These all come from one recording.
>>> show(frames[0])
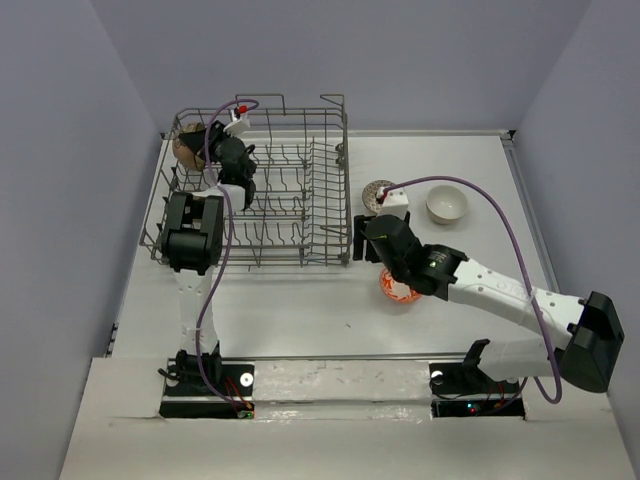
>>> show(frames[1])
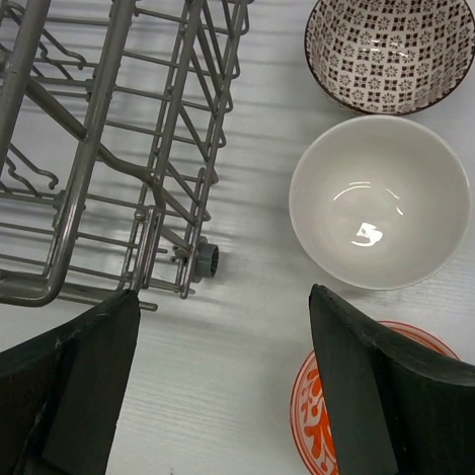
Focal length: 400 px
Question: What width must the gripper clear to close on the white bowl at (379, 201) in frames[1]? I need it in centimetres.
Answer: 11.4 centimeters.

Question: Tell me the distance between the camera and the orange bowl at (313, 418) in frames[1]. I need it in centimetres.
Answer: 26.6 centimeters.

